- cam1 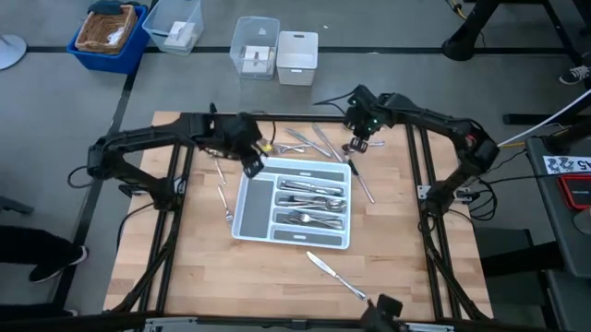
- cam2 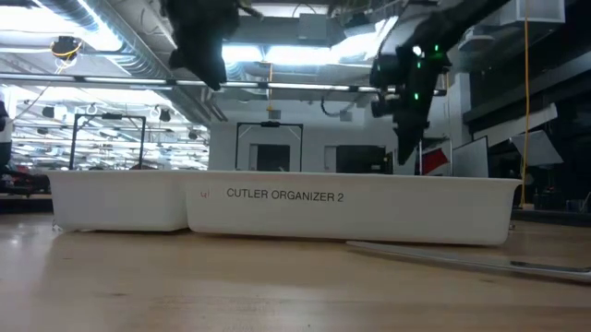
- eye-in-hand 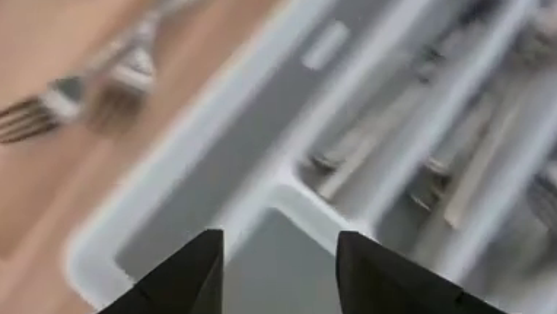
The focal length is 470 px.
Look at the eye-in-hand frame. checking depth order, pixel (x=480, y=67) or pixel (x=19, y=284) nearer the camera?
pixel (x=19, y=284)

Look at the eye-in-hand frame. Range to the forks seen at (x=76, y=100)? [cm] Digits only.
30.9

